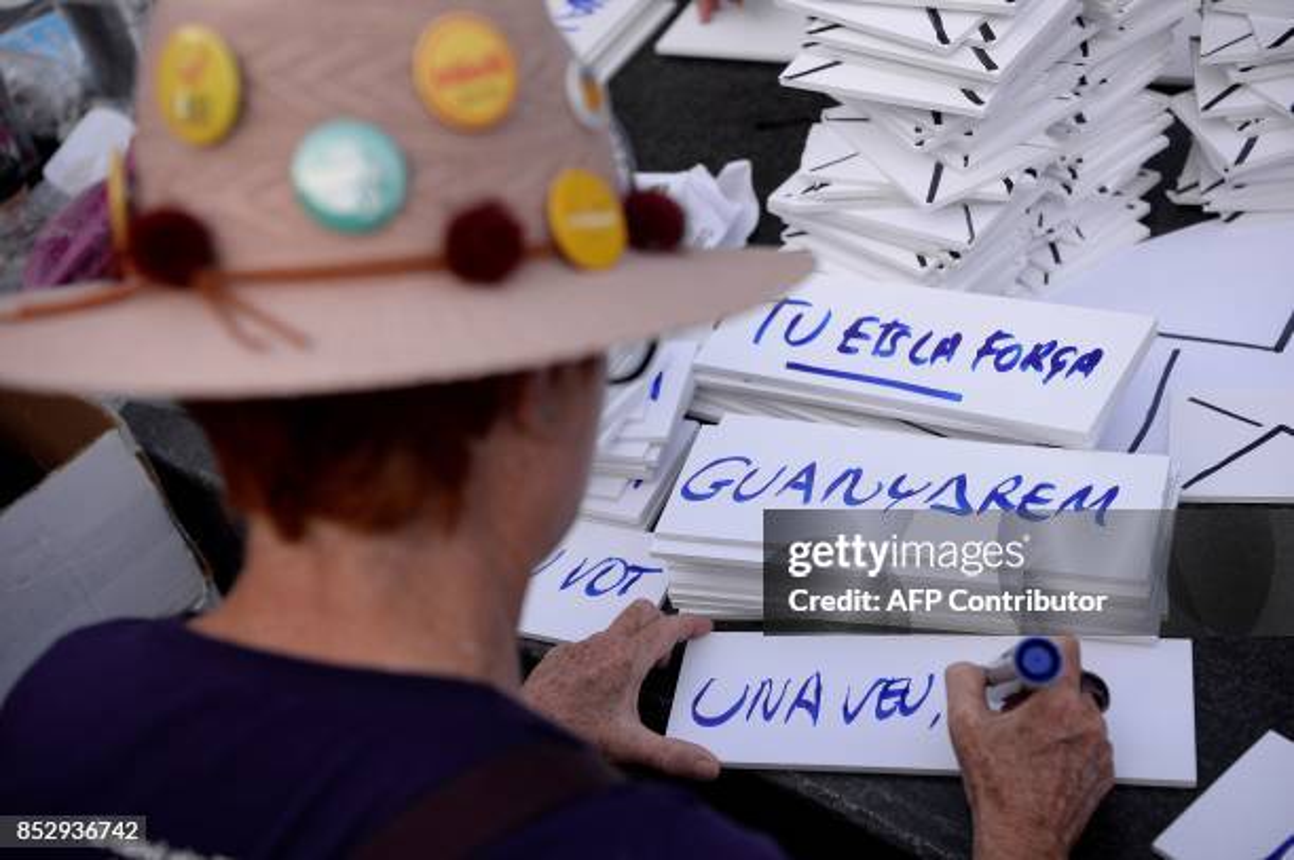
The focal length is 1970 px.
How far away does the white placard at [906, 702] sit from the point where this was shot? A rough figure will do. Answer in a sentence. Seen from the camera, the white placard at [906, 702] lies at a depth of 109 centimeters.
Give the 3D distance separating the spot at pixel [732, 594] and the blue marker pen at [1037, 672]. A rough figure will do. Answer in a sentence. The estimated distance from the blue marker pen at [1037, 672] to the spot at pixel [732, 594] is 21 centimeters.
Find the depth of the blue marker pen at [1037, 672]. A rough figure will do. Answer in a sentence. The range from the camera to the blue marker pen at [1037, 672] is 102 centimeters.
What distance separates the teal badge at [349, 176] from the camera? A rough figure will do. Answer in a sentence. In camera coordinates, the teal badge at [349, 176] has a depth of 77 centimeters.
